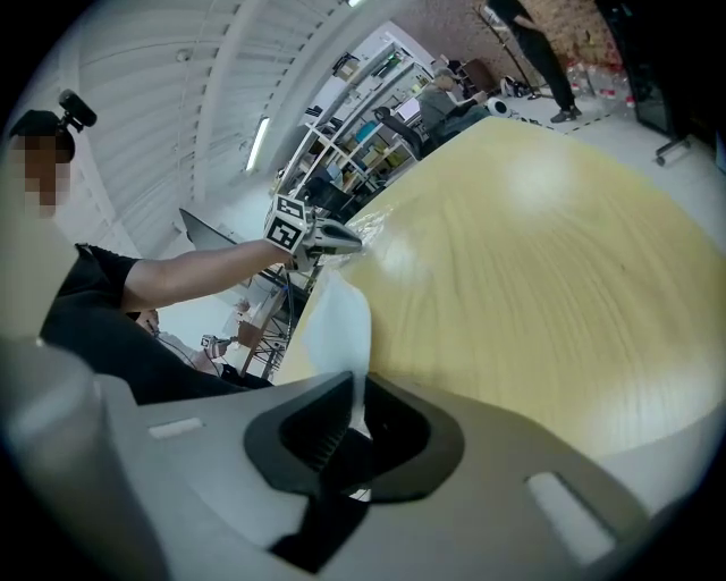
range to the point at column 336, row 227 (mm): 353
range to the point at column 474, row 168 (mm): 217
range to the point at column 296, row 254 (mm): 330
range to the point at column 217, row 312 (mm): 2375
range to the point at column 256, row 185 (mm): 3468
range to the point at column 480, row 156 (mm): 220
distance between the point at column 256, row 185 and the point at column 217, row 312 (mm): 3133
